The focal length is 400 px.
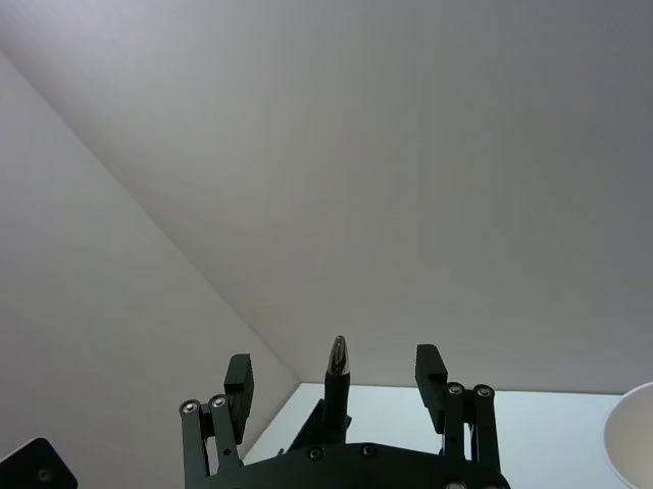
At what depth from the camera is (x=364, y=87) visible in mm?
355

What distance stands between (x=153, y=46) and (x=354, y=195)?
0.304m

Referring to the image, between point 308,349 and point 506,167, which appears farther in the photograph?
point 308,349

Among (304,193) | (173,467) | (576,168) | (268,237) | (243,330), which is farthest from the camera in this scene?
(243,330)

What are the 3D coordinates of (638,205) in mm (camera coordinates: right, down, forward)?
(227, -29, 288)

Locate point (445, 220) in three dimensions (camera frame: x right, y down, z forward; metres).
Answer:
(0.122, -0.024, 0.402)

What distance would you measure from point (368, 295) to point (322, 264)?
0.080 m

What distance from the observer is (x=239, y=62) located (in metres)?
0.420

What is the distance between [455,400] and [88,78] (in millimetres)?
691

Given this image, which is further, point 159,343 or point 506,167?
point 159,343

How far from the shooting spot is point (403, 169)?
0.389 metres

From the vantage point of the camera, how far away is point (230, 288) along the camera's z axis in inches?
33.42

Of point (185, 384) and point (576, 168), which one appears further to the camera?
point (185, 384)

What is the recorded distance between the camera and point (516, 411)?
1.598 ft

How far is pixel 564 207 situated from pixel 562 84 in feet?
0.330

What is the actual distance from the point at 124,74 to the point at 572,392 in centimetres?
69.5

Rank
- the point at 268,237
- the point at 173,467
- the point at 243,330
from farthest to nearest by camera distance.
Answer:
the point at 243,330 > the point at 173,467 > the point at 268,237

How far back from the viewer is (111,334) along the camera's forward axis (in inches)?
26.92

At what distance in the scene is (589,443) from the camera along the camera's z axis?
1.306 feet

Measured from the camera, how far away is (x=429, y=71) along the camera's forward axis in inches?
12.29

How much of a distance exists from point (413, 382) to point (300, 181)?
386mm

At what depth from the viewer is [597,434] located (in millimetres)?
400

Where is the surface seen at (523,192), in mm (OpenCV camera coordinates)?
(167, -44, 333)
